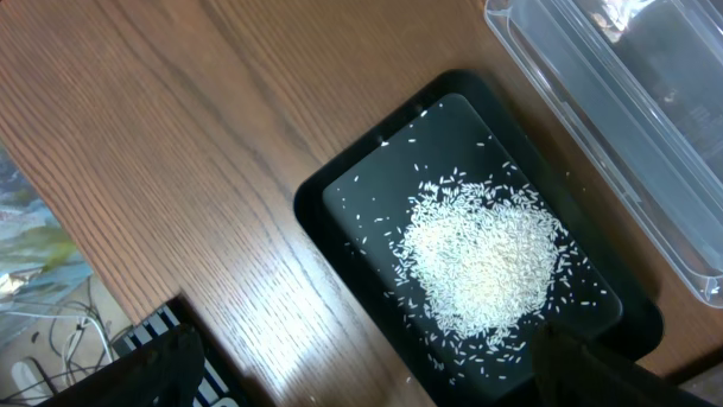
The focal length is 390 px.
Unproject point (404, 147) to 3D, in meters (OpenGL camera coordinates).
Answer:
(0.039, 0.050, -0.348)

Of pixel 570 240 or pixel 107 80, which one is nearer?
pixel 570 240

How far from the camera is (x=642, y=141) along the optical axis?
320 mm

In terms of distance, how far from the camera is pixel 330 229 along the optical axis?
0.360 meters

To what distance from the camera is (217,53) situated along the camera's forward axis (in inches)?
14.52

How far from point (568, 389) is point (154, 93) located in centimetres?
41.4

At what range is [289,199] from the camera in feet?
1.199

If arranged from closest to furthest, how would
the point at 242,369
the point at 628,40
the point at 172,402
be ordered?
the point at 172,402
the point at 628,40
the point at 242,369

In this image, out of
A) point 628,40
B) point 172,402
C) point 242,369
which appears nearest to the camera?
point 172,402

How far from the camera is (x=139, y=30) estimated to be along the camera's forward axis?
1.243 ft

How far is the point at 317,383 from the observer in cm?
37.1

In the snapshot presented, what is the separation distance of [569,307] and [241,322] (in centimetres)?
30.5

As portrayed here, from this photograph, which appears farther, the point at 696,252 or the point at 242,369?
the point at 242,369

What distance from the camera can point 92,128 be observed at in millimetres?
391

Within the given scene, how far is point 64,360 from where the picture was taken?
121.2 centimetres

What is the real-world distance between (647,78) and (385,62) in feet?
0.720

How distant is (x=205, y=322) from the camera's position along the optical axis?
383mm

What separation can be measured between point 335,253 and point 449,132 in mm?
151

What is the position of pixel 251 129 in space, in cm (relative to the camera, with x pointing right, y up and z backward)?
(-10.5, 7.0, -36.7)

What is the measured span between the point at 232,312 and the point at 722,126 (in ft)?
1.506

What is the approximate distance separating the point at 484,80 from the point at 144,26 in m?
0.331

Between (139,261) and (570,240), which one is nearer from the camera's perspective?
(570,240)

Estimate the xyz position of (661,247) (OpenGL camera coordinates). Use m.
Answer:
(0.257, -0.038, -0.325)
